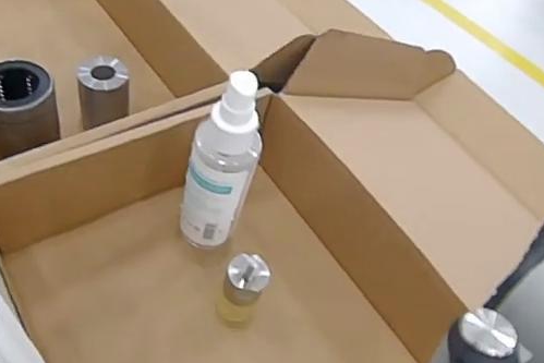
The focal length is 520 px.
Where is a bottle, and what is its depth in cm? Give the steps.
Position in the image: (226, 154)
Opposite edges: (190, 152), (256, 166)
Size in the image = sqrt((256 - 190)^2 + (166 - 152)^2) = 67 px
Actual size ≈ 4.0 cm
Depth = focal length * actual size / size in the image = 520 * 4.0 / 67 = 31.0 cm
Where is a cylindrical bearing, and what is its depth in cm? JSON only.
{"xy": [17, 101], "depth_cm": 33.3}
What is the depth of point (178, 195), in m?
0.396
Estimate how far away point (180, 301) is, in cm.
34.4
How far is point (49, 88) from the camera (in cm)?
34.3
